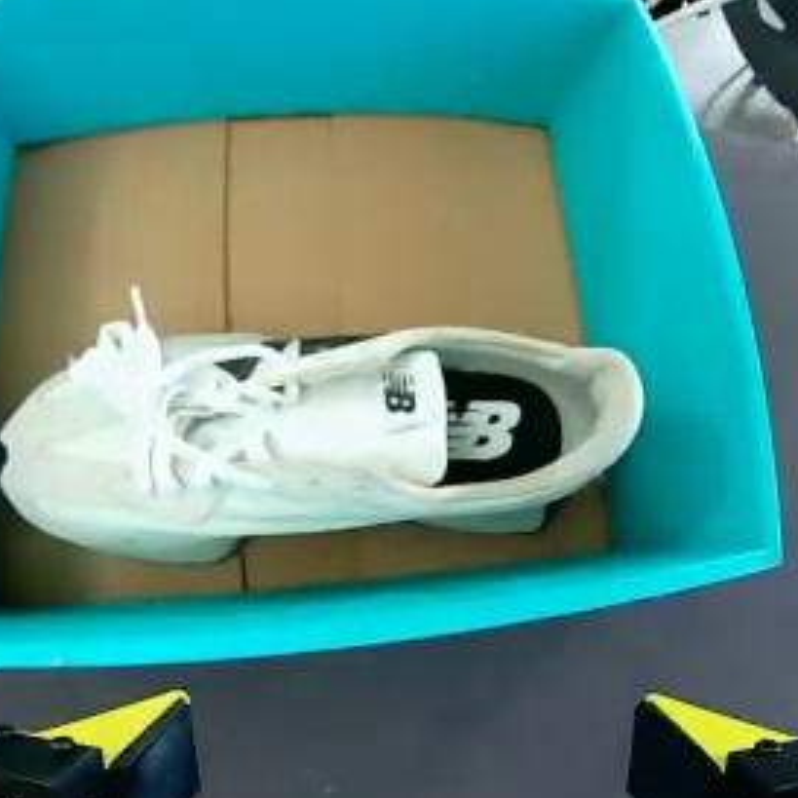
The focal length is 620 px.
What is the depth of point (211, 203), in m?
0.32
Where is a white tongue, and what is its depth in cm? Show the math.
Pixel: (381, 422)
Edges: (264, 418), (445, 418)
Apparent size = 445 - 264 = 181 px
Actual size ≈ 6.9 cm
Depth = focal length · actual size / apparent size = 620 · 6.9 / 181 = 23.6 cm
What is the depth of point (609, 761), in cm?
34.4
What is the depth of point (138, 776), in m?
0.08
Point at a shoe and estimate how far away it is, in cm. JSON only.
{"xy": [173, 448], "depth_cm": 22.2}
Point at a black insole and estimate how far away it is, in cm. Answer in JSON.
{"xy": [504, 422], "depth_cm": 27.5}
